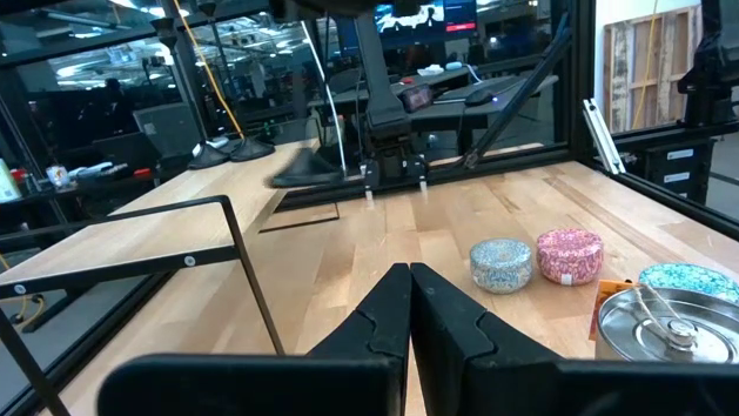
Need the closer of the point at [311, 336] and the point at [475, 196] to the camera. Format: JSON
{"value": "point at [311, 336]"}
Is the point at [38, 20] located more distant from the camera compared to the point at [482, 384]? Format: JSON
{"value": true}
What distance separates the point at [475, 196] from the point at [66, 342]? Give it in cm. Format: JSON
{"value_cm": 62.9}
